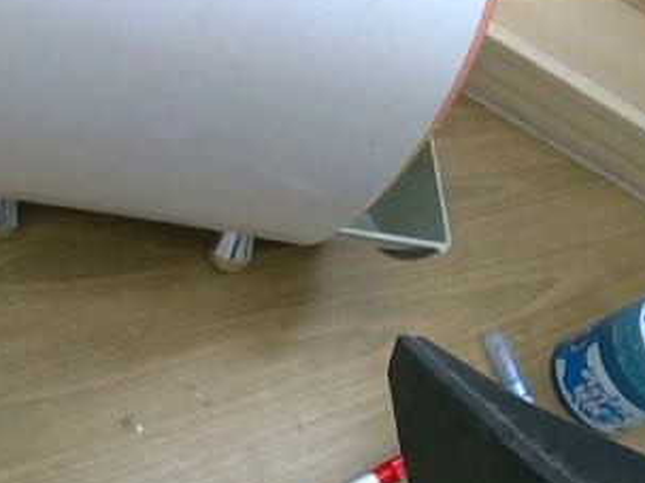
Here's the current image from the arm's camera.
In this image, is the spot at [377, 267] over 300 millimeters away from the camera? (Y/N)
Y.
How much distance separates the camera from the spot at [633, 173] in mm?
640
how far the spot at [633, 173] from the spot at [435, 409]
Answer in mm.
557
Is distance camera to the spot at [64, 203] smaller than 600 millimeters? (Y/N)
Y.
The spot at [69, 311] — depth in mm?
402
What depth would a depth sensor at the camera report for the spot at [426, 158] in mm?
433
